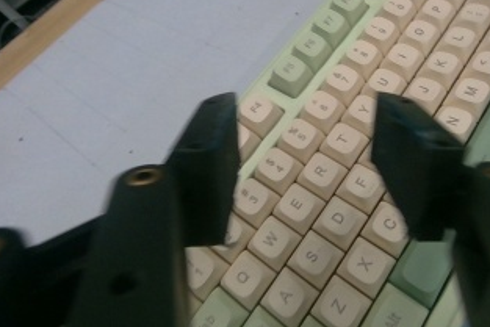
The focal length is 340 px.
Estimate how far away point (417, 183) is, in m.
0.083
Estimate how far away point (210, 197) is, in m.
0.081
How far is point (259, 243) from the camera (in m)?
0.146
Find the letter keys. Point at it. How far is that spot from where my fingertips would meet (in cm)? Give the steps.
Where the fingertips would meet: pixel (303, 128), depth ~ 10.8 cm
Letter keys: pixel (324, 182), depth ~ 15.4 cm
Ahead = object depth - fingertip depth = 15.4 - 10.8 = 4.6 cm
Right of the fingertips ~ 1.2 cm
Down from the fingertips ~ 2.2 cm
Distance = sqrt(ahead**2 + right**2 + down**2) = sqrt(4.6**2 + 1.2**2 + 2.2**2) = 5.2 cm
